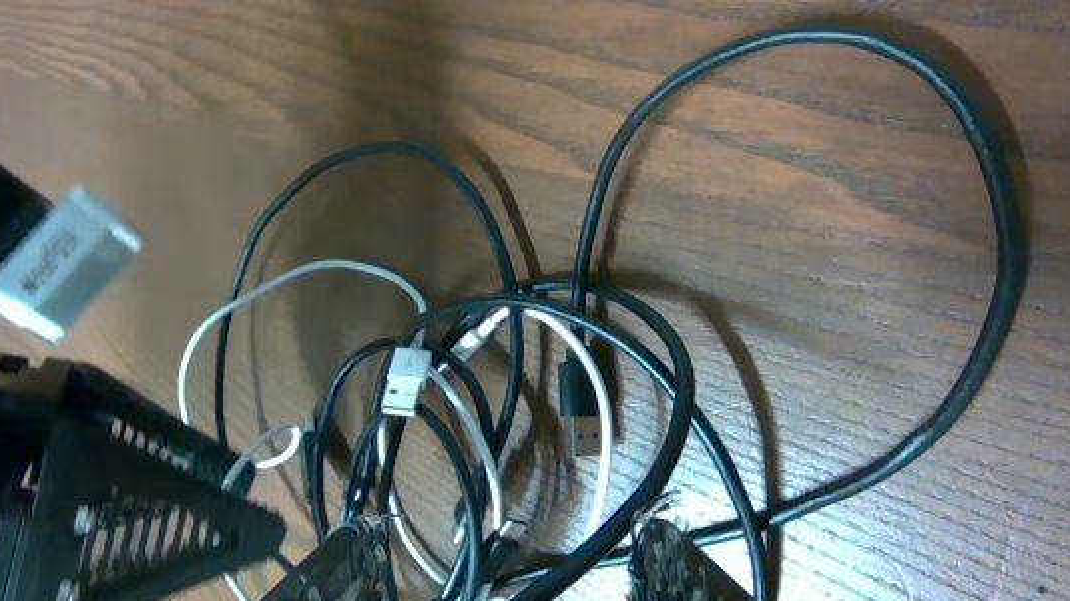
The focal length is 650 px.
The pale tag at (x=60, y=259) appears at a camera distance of 18.0 cm.
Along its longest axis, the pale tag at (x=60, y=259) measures 4.2 cm.
